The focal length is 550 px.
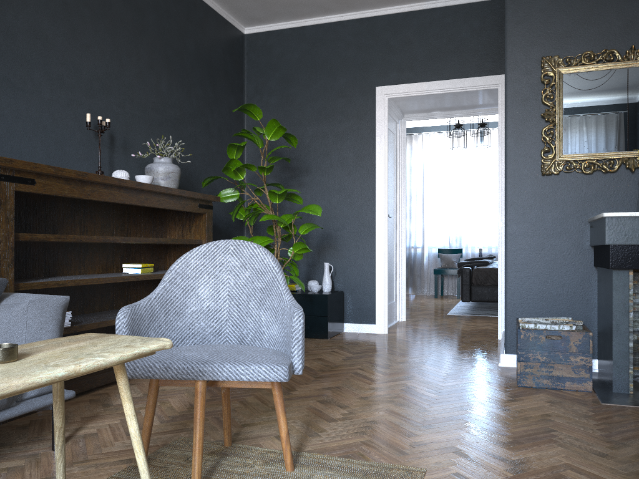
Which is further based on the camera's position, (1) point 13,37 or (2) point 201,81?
(2) point 201,81

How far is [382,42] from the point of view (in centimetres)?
512

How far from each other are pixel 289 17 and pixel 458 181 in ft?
16.1

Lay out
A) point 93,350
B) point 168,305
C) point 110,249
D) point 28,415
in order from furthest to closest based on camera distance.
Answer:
point 110,249, point 28,415, point 168,305, point 93,350

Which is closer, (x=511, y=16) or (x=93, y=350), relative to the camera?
(x=93, y=350)

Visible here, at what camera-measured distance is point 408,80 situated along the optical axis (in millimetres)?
5042

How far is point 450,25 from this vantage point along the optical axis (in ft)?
16.2

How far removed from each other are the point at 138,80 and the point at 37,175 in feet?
5.35

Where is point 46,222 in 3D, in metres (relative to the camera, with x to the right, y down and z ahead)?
(-1.55, -0.14, 3.15)

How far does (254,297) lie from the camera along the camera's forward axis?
2114 millimetres

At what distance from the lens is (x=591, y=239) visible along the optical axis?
3463mm

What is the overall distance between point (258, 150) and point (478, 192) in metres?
4.94

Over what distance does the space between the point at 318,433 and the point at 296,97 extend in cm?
383

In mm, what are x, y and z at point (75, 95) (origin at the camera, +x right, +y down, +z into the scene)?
(-1504, -943, 3416)

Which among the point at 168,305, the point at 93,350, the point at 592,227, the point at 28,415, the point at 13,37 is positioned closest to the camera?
the point at 93,350

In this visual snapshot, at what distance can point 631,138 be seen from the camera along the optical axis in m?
3.43

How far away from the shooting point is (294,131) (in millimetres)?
5403

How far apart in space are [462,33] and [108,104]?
307 cm

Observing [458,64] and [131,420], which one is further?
[458,64]

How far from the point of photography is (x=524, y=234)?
3.65 m

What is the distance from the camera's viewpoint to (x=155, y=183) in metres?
3.74

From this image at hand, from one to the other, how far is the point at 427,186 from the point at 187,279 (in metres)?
7.84

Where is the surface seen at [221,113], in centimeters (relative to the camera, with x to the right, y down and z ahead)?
(-91, -125, 514)
